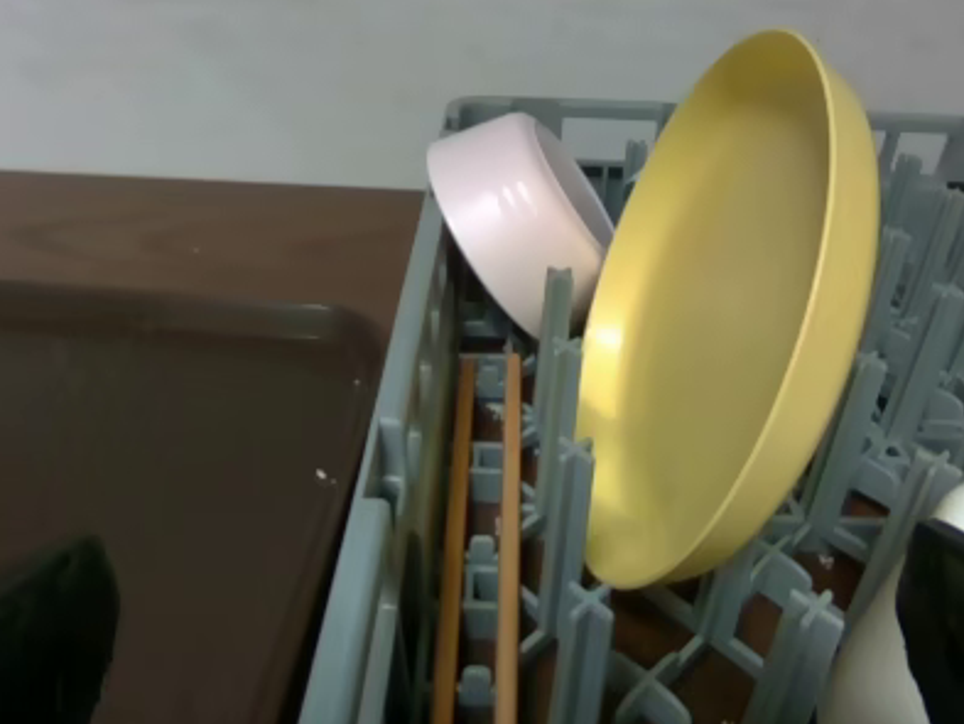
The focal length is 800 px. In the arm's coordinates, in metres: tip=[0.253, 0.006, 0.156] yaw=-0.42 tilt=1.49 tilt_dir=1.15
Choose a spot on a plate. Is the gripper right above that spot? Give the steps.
Plate: at (729, 308)
Where the gripper would land: below the image
Gap right in the image ≈ 0.081 m
Gap up in the image ≈ 0.174 m
Image right, in the arm's axes = (cos(yaw), sin(yaw)) = (cos(-0.42), sin(-0.42)) = (0.913, -0.408)
Image up, in the arm's axes = (-sin(yaw), cos(yaw)) = (0.408, 0.913)
Move = gap right · image right + gap up · image up = 0.081 · (0.913, -0.408) + 0.174 · (0.408, 0.913) = (0.145, 0.126) m
New position = tip + move = (0.253, 0.006) + (0.145, 0.126) = (0.398, 0.132) m
Distance to move = √(0.145² + 0.126²) = 0.192 m
Lined up (within 0.02 m)? 0.192 ≥ 0.02, so no
